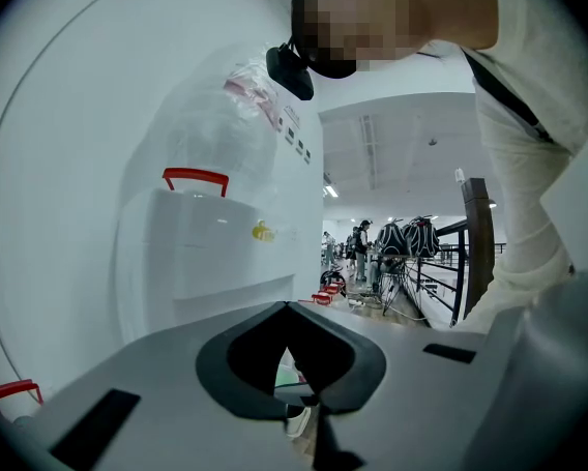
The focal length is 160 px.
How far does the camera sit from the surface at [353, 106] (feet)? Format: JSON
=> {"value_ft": 4.3}
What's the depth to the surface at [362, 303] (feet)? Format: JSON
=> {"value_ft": 8.0}
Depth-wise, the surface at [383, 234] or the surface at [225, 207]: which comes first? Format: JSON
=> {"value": "surface at [225, 207]"}
